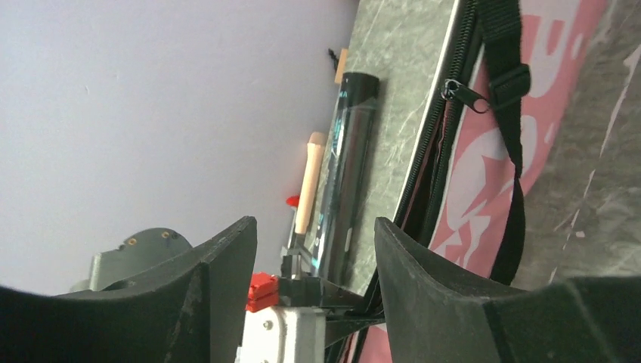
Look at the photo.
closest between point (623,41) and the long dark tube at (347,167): point (623,41)
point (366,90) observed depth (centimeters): 56.4
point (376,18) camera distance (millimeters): 622
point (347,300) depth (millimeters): 284
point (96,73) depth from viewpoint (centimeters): 55.5
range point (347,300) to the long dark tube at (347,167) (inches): 12.8
